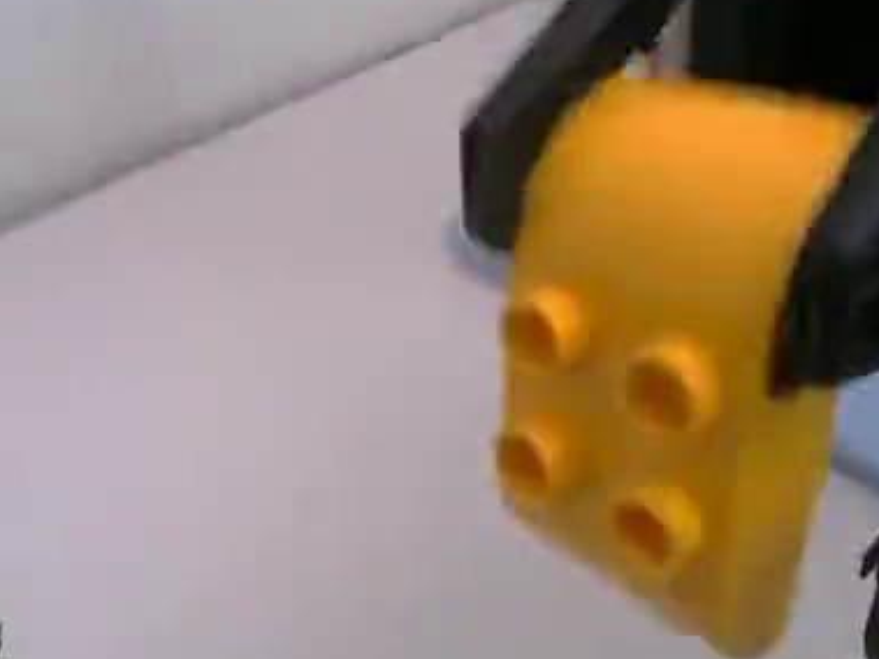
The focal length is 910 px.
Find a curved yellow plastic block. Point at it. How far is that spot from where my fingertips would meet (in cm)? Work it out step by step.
Where the fingertips would meet: pixel (428, 602), depth ≈ 9.5 cm
Curved yellow plastic block: pixel (648, 449), depth ≈ 8.8 cm
Ahead = object depth - fingertip depth = 8.8 - 9.5 = -0.7 cm
Right of the fingertips ≈ 2.1 cm
Down from the fingertips ≈ -1.7 cm
Total distance = sqrt(ahead^2 + right^2 + down^2) = sqrt((-0.7)^2 + 2.1^2 + (-1.7)^2) = 2.8 cm
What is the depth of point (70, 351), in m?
0.446
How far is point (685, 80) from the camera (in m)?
0.139
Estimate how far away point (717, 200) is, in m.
0.083
